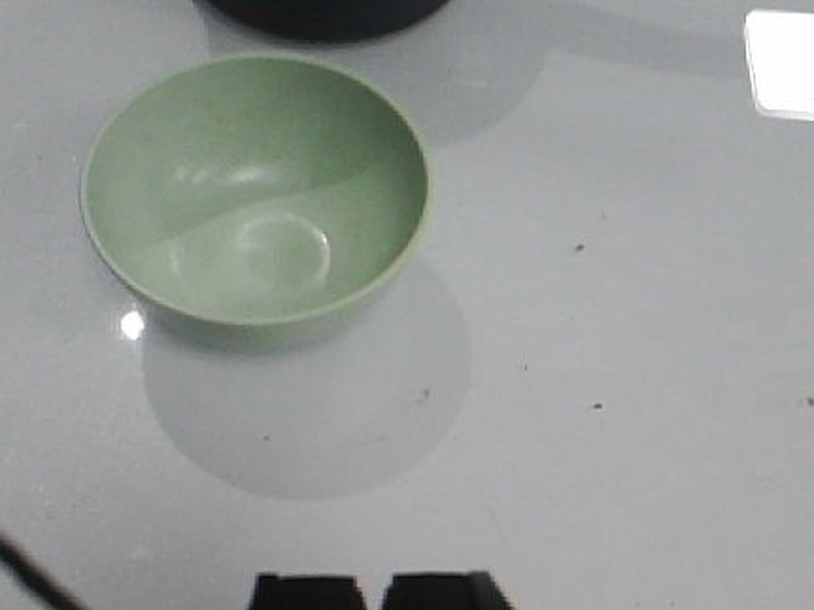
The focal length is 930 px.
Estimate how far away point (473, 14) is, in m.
0.49
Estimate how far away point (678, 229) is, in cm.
42.7
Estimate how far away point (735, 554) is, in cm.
35.6
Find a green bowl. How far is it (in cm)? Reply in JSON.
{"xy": [255, 193], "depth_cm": 43.2}
